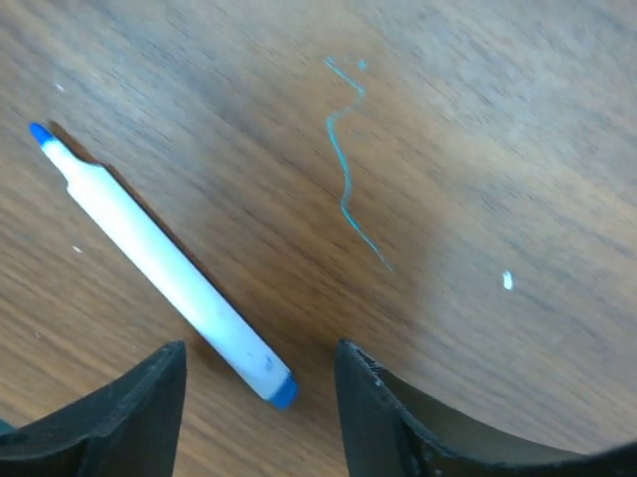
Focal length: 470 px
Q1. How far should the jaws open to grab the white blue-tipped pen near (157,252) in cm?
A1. 1.3

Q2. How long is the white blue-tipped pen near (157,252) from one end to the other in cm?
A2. 11.4

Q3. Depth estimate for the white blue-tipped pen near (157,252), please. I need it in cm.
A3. 14.3

